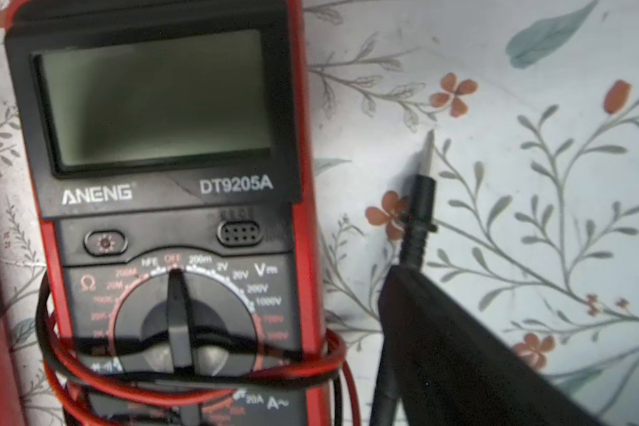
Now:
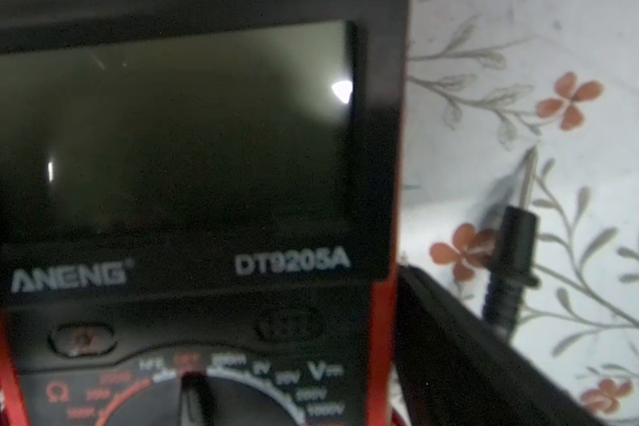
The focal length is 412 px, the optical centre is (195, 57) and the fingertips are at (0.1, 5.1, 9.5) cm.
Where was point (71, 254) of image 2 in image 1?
[99, 178]
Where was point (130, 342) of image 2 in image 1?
[136, 245]
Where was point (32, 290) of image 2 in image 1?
[74, 203]
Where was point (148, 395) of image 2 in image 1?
[147, 286]
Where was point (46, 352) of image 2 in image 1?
[81, 252]
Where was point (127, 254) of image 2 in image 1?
[133, 178]
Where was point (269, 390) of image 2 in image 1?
[228, 284]
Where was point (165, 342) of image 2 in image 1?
[158, 245]
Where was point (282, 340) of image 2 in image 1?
[235, 245]
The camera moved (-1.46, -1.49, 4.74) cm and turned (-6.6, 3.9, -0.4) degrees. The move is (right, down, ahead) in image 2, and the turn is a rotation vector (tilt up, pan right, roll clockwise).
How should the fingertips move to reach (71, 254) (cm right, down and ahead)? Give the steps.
Match in image 1: (99, 178)
Lens distortion: small
Without the rotation = (99, 178) rotated by (6.6, -3.9, 0.4) degrees = (71, 129)
Parallax in y = 129 - 254 = -125 px
Pixels from centre = 129 - 57 = 72 px
Depth = (focal length * move down - pixels from centre * move ahead) / parallax = (412 * (-1.49) - 72 * 4.74) / (-125) = (-613.88 - 341.28) / (-125) = -955.16 / (-125) = 7.6 cm
Right of the camera ~ -2.3 cm
Down from the camera ~ 3.4 cm
From the fingertips = (right, down, depth) - fingertips = (-2.3, 3.4, 7.6) - (0.1, 5.1, 9.5) = (-2.4, -1.7, -1.9) cm
Would closing now pinch that exact spot? no
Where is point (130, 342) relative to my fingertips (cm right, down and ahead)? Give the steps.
Match in image 1: (136, 245)
Lens distortion: small
Without the rotation = (136, 245) rotated by (6.6, -3.9, 0.4) degrees = (109, 192)
Parallax in y = 192 - 342 = -150 px
Pixels from centre = 192 - 57 = 135 px
Depth = (focal length * move down - pixels from centre * move ahead) / parallax = (412 * (-1.49) - 135 * 4.74) / (-150) = (-613.88 - 639.9) / (-150) = -1253.78 / (-150) = 8.4 cm
Right of the camera ~ -1.3 cm
Down from the camera ~ 5.4 cm
From the fingertips = (right, down, depth) - fingertips = (-1.3, 5.4, 8.4) - (0.1, 5.1, 9.5) = (-1.4, 0.3, -1.1) cm
Would closing now pinch that exact spot? yes
